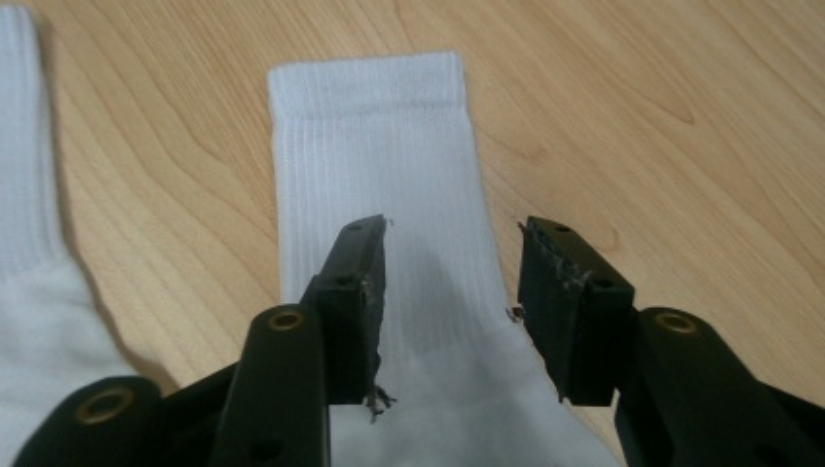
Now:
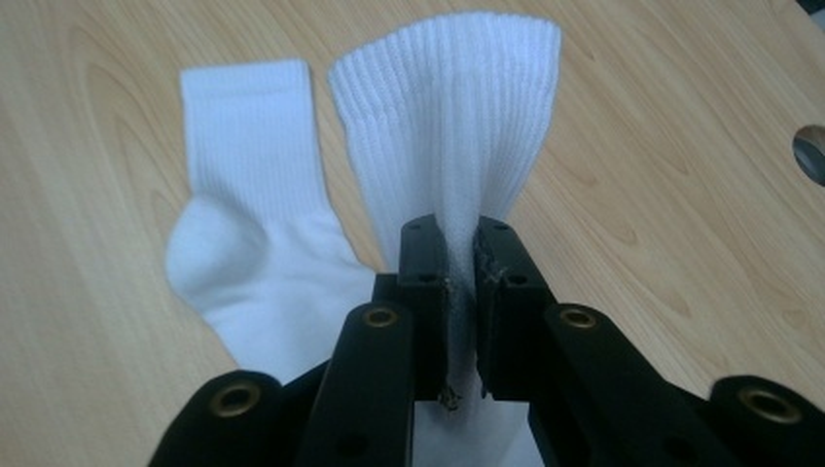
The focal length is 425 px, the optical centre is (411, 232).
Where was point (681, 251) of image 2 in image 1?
[698, 253]
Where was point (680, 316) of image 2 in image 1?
hidden
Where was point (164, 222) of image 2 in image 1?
out of view
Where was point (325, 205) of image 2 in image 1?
[55, 253]
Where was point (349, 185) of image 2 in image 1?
[108, 211]
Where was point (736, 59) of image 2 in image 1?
out of view
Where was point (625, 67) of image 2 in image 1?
out of view
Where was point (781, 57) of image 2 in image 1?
out of view
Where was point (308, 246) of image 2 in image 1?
[11, 335]
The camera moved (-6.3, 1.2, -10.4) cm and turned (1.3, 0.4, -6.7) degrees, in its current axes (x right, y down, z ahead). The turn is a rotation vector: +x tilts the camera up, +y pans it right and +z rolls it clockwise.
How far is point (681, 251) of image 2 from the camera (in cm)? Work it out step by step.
Match in image 1: (698, 253)
Lens distortion: small
With the camera's turn undone = (698, 253) rotated by (-1.3, -0.4, 6.7) degrees = (689, 296)
Shift in y = 296 - 251 = 45 px
Pixels from centre = 296 - 232 = 64 px
Depth = (focal length * move down - pixels from centre * move ahead) / shift = (425 * 1.2 - 64 * (-10.4)) / 45 = (510 - (-665.6)) / 45 = 1175.6 / 45 = 26.1 cm
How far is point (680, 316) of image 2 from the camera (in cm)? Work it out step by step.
Match in image 1: hidden, so can't triangulate
Estimated depth: about 24.5 cm
